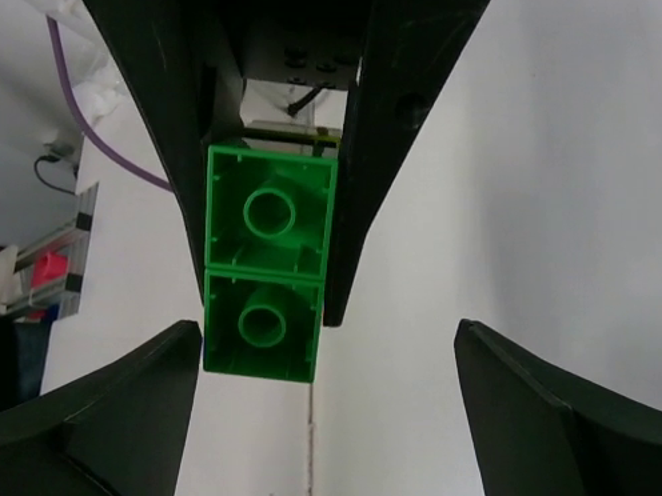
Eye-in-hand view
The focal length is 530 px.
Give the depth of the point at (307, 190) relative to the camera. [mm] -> 136mm
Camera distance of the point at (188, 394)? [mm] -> 137mm
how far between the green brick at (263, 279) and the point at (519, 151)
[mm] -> 316mm
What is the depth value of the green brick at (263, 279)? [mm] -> 138mm
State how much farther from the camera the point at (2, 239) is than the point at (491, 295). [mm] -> 1402mm
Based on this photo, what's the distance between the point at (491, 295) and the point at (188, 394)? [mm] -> 289mm
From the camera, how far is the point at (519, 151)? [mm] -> 397mm
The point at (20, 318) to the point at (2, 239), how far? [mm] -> 924mm
